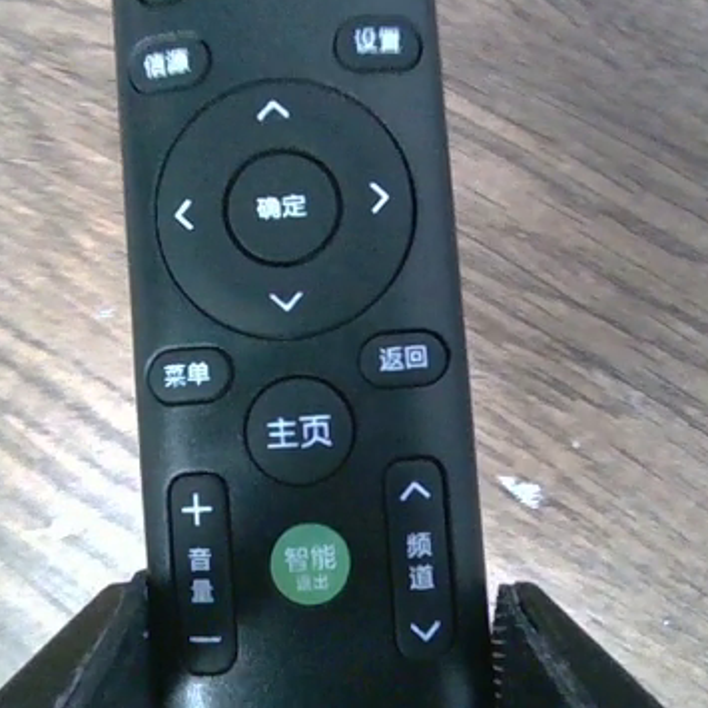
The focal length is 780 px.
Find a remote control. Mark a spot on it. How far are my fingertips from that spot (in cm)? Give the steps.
Where the fingertips would meet: at (356, 629), depth ≈ 9.5 cm
Remote control: at (318, 593), depth ≈ 8.3 cm
Ahead = object depth − fingertip depth = 8.3 − 9.5 = -1.2 cm
Right of the fingertips ≈ -0.4 cm
Down from the fingertips ≈ -0.8 cm
Straight-line distance = √(ahead² + right² + down²) = √((-1.2)² + (-0.4)² + (-0.8)²) = 1.5 cm
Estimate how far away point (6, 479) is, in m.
0.202
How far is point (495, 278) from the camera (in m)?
0.175
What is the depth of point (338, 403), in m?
0.084
